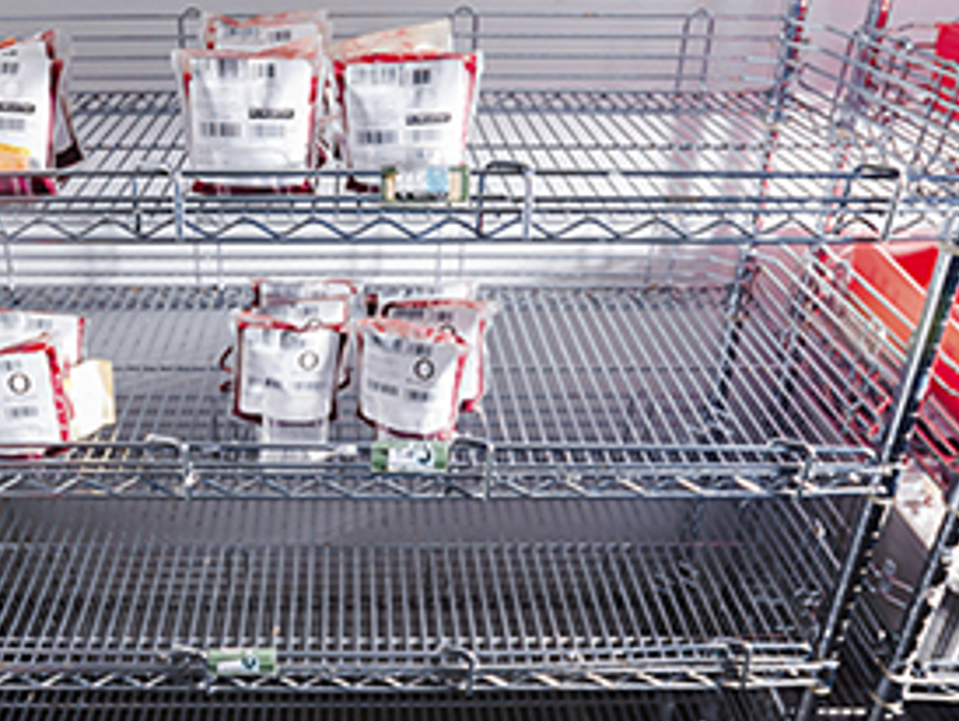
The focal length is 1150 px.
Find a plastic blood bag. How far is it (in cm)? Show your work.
Position in the image: (250, 117)
Opposite edges: (243, 190), (260, 50)
Size in the image = √((260 - 243)² + (190 - 50)²) = 141 px
Physical size ≈ 12.8 cm
Depth = focal length × physical size / size in the image = 1150 × 12.8 / 141 = 104.4 cm
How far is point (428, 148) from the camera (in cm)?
104.7
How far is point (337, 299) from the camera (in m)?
1.267
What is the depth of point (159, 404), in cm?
148.8
